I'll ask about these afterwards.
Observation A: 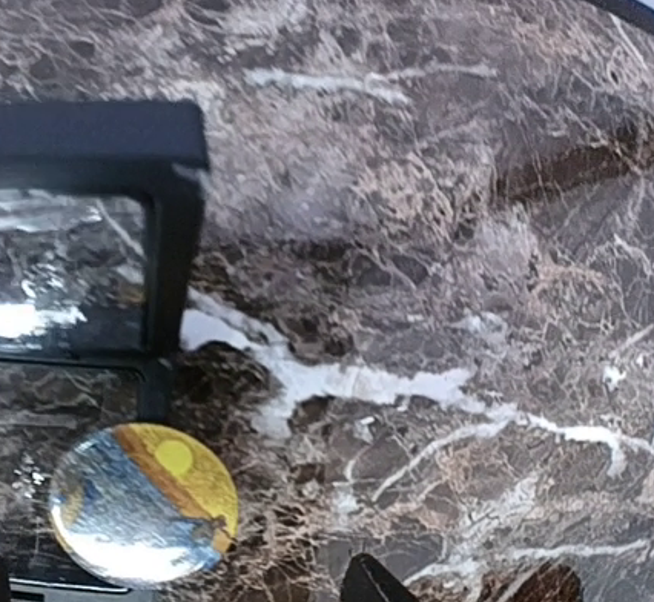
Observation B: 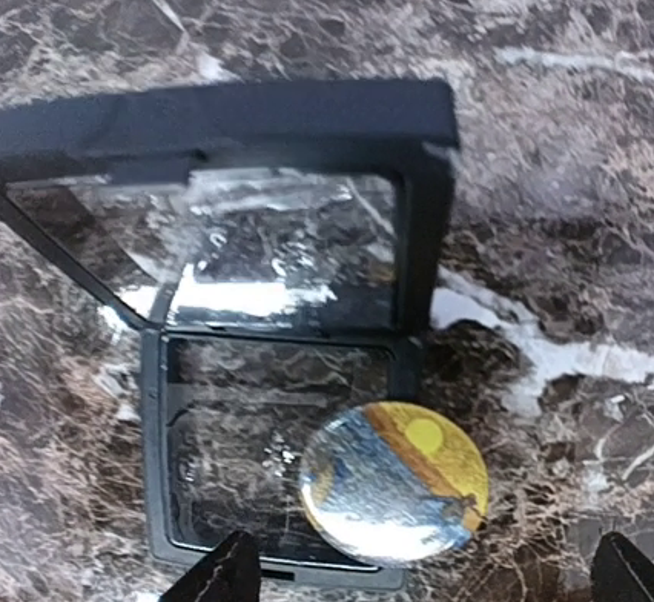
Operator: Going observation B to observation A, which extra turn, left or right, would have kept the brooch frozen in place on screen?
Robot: left
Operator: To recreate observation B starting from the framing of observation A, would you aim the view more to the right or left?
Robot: left
